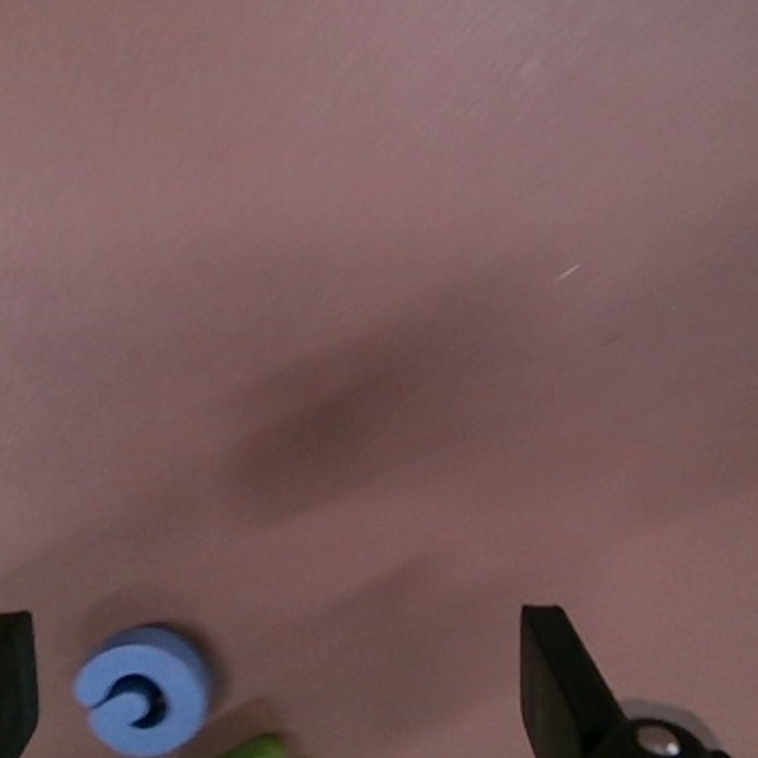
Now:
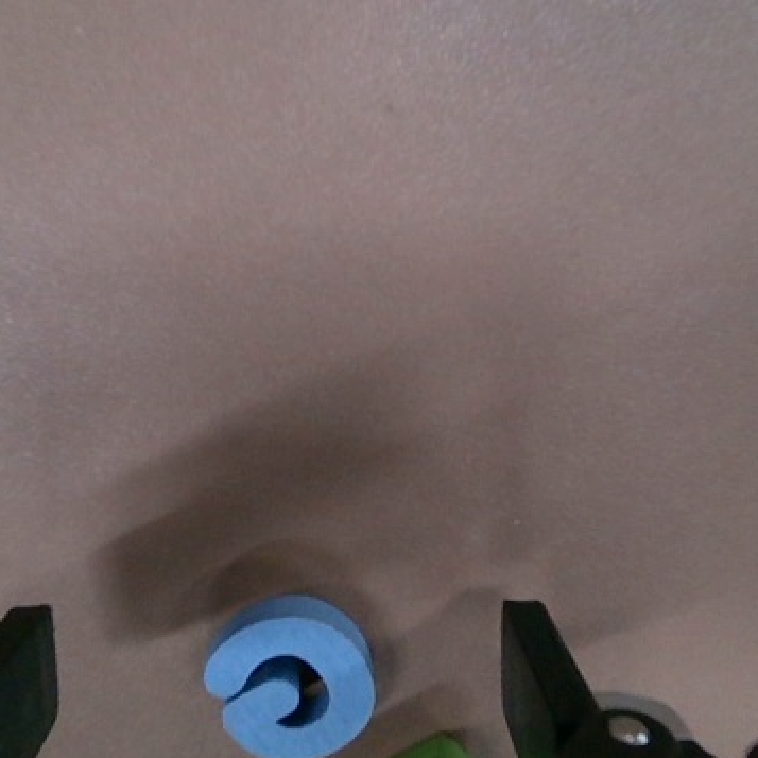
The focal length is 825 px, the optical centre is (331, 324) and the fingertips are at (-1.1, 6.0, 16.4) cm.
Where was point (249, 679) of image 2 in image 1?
[110, 692]
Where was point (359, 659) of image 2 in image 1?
[191, 678]
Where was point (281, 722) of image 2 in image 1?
[133, 725]
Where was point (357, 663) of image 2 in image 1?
[190, 681]
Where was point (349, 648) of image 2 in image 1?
[183, 670]
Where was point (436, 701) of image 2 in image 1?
[258, 710]
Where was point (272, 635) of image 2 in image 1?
[126, 659]
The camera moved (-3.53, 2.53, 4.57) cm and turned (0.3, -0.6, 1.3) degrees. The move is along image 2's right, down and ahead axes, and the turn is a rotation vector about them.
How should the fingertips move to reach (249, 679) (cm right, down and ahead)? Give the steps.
In image 1: (110, 692)
Lens distortion: small
Corrected for the turn = (110, 692) rotated by (-0.3, 0.6, -1.3) degrees = (127, 701)
Shift in x = 127 − 249 = -122 px
Pixels from centre = 127 − 331 = -204 px
Depth = (focal length × move right − pixels from centre × move ahead) ÷ shift = (825 × (-3.53) − (-204) × 4.57) ÷ (-122) = (-2912.25 − (-932.28)) ÷ (-122) = -1979.97 ÷ (-122) = 16.2 cm
Right of the camera = (x − centre x) × depth ÷ focal length = (249 − 331) × 16.2 ÷ 825 = -1.6 cm
Down from the camera = (y − centre y) × depth ÷ focal length = (679 − 324) × 16.2 ÷ 825 = 7.0 cm
From the fingertips = (right, down, depth) − fingertips = (-1.6, 7.0, 16.2) − (-1.1, 6.0, 16.4) = (-0.5, 1.0, -0.2) cm
If I closed now, would that point be between the fingertips? maybe
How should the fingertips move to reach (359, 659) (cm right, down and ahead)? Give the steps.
In image 1: (191, 678)
Lens distortion: small
Corrected for the turn = (191, 678) rotated by (-0.3, 0.6, -1.3) degrees = (208, 686)
Shift in x = 208 − 359 = -151 px
Pixels from centre = 208 − 331 = -123 px
Depth = (focal length × move right − pixels from centre × move ahead) ÷ shift = (825 × (-3.53) − (-123) × 4.57) ÷ (-151) = (-2912.25 − (-562.11)) ÷ (-151) = -2350.14 ÷ (-151) = 15.6 cm
Right of the camera = (x − centre x) × depth ÷ focal length = (359 − 331) × 15.6 ÷ 825 = 0.5 cm
Down from the camera = (y − centre y) × depth ÷ focal length = (659 − 324) × 15.6 ÷ 825 = 6.3 cm
From the fingertips = (right, down, depth) − fingertips = (0.5, 6.3, 15.6) − (-1.1, 6.0, 16.4) = (1.6, 0.3, -0.8) cm
If I closed now, would that point be between the fingertips? yes
